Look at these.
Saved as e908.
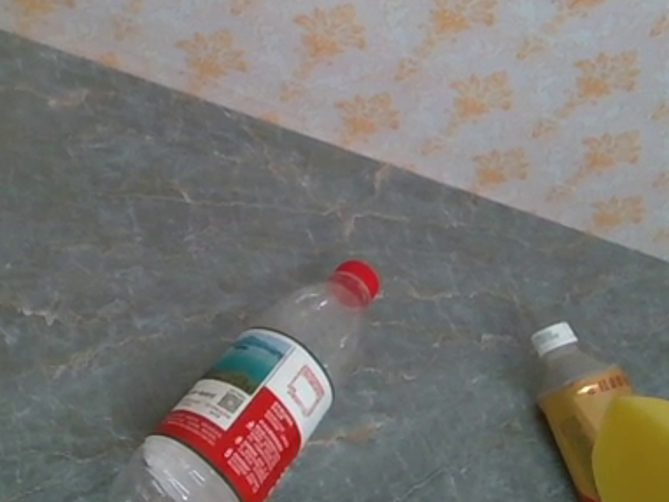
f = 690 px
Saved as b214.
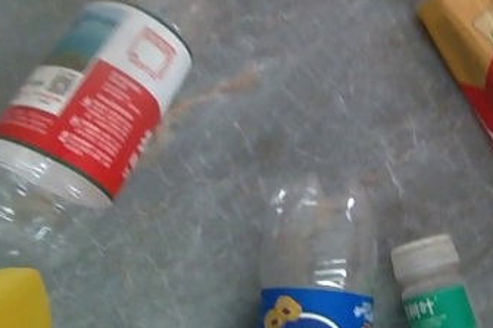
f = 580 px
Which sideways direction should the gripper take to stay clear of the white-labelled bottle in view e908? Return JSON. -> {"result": "right"}
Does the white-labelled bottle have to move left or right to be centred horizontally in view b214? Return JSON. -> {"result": "right"}
